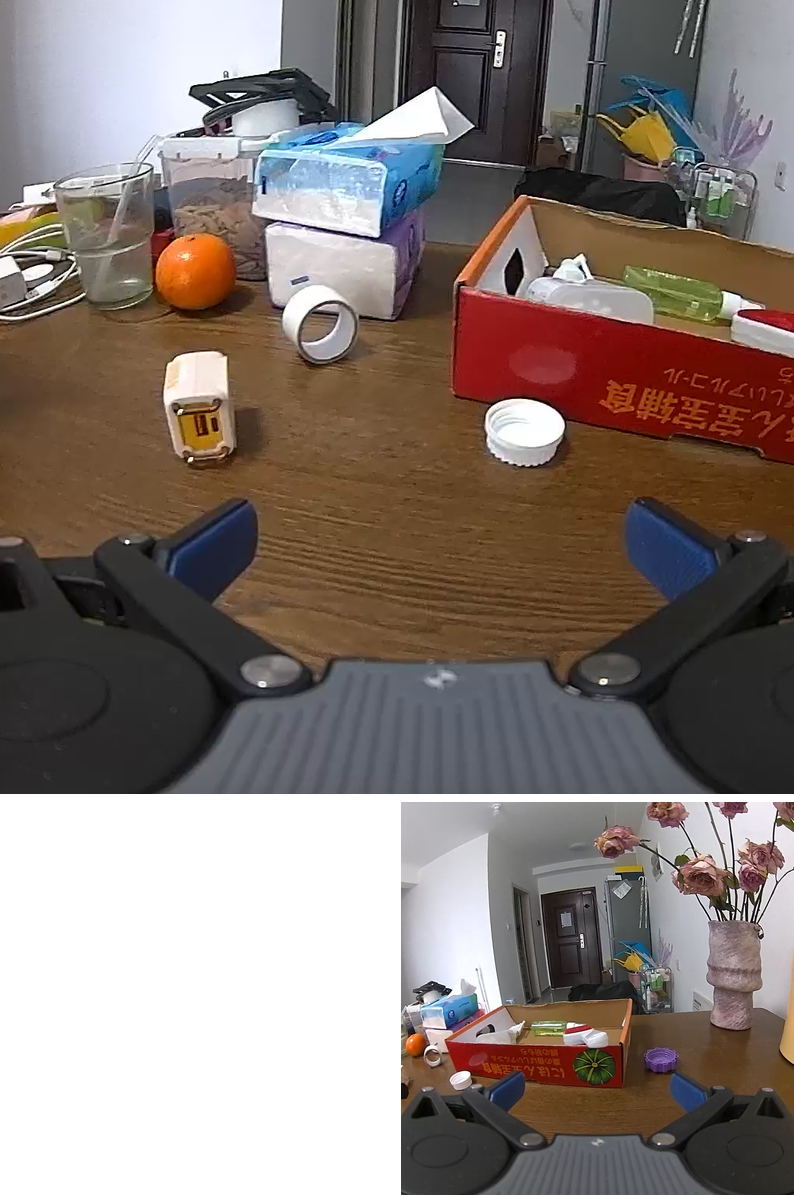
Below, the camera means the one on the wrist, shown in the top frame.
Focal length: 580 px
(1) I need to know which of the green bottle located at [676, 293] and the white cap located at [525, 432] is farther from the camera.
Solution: The green bottle.
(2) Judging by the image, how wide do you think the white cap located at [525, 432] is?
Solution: Around 0.041 m.
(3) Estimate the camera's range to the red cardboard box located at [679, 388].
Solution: Around 0.295 m.
